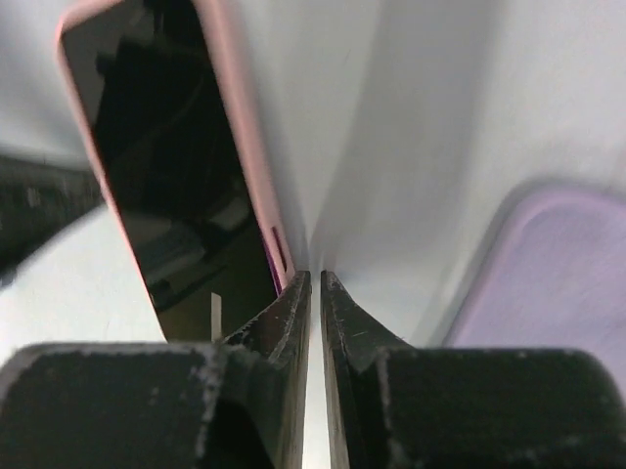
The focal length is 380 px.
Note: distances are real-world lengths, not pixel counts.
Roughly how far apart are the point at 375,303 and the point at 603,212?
79mm

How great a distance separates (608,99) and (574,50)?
1.6 cm

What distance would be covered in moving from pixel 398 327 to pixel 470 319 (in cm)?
2.7

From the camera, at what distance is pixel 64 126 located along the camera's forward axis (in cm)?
17.3

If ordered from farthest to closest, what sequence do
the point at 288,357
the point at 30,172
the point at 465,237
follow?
the point at 30,172 > the point at 465,237 > the point at 288,357

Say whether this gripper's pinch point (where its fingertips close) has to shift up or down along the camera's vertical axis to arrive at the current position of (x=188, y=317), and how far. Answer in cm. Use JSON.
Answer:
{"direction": "down", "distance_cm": 2.0}

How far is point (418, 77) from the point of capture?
11.3cm

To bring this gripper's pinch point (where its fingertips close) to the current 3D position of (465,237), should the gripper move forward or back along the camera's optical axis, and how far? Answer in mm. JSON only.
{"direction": "back", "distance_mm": 24}

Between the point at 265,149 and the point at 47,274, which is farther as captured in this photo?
the point at 47,274

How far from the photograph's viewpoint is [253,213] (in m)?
0.14

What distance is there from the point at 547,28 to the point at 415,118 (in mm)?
39

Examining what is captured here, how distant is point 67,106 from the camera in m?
0.17

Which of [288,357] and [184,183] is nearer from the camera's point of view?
[288,357]

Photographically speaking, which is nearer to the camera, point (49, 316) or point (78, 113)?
point (78, 113)

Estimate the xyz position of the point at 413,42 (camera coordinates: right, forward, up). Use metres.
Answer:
(0.028, 0.110, 0.056)

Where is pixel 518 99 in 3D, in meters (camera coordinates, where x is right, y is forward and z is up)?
(0.056, 0.106, 0.039)

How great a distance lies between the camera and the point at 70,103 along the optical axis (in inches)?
6.54

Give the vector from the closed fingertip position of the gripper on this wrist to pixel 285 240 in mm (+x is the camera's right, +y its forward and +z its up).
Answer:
(-11, 1, 15)

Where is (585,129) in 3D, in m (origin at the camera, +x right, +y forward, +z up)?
(0.073, 0.103, 0.029)

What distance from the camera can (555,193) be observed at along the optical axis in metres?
0.11

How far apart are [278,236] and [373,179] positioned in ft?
0.14

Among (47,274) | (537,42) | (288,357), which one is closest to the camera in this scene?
(288,357)

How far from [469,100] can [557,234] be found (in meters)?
0.05

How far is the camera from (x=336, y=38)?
4.61 inches

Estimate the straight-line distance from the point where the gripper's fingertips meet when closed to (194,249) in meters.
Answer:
0.05

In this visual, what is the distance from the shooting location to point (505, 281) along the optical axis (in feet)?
0.41

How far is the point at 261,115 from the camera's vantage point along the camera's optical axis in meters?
0.14
